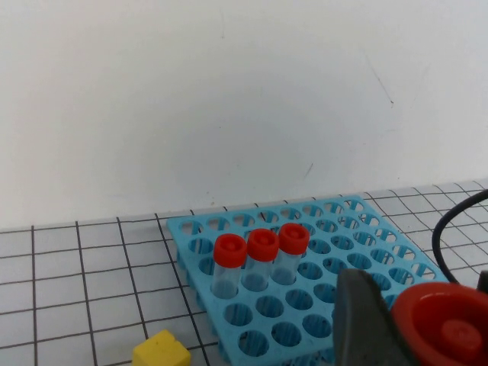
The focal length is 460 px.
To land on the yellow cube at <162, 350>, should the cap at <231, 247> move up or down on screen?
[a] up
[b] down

[b] down

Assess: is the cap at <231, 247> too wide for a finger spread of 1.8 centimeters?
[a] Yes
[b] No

[a] Yes

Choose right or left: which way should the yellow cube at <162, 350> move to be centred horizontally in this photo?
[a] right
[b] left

[a] right

